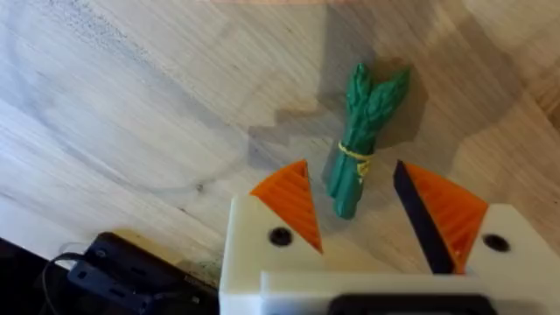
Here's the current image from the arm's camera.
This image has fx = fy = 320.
Operator: depth of the point at (446, 128)
Round it. Answer in a sentence.
Robot: The point at (446, 128) is at a depth of 8 in.
Operator: Let me know the depth of the vegetable at (360, 136). Round it. Answer in a sentence.
Robot: The z-distance from the camera to the vegetable at (360, 136) is 8 in.
Operator: Which one is closer up, the point at (494, 16) or the point at (101, 91)? Answer in a sentence.
Robot: In the depth comparison of the point at (494, 16) and the point at (101, 91), the closer one is the point at (494, 16).
Operator: Checking: how far is the point at (52, 59) from the vegetable at (360, 136)? Round it. Answer in a sentence.
Robot: The point at (52, 59) and the vegetable at (360, 136) are 8 in apart.
Operator: Between the point at (101, 91) and the point at (526, 156), what's the distance? Round it. Answer in a sentence.
Robot: The real-world distance between the point at (101, 91) and the point at (526, 156) is approximately 11 in.
